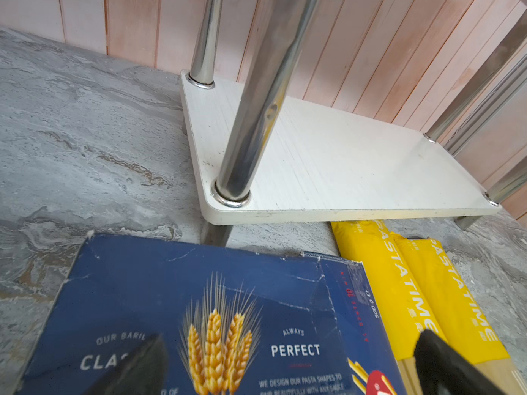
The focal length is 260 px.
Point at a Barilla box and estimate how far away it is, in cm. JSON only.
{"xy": [270, 330], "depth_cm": 13.2}
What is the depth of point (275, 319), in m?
0.136
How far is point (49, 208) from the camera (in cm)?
19.5
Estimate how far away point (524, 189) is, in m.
0.635
